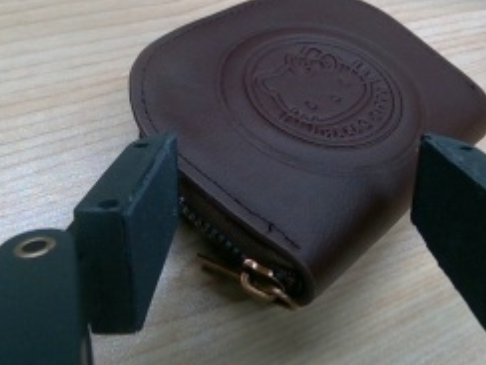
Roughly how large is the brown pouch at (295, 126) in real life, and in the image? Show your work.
Physical span ≈ 8.5 cm
Endpoints: (193, 24), (392, 223)
Apparent span = √((392 − 193)² + (223 − 24)²) = 281 px
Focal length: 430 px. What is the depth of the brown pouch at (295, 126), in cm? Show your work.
Depth = focal length × physical span / apparent span = 430 × 8.5 / 281 = 13.0 cm
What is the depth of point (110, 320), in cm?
7.2
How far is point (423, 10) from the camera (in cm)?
21.9
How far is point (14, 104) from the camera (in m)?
0.148
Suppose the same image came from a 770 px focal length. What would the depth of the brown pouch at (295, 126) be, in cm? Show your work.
Depth = focal length × physical span / apparent span = 770 × 8.5 / 281 = 23.3 cm
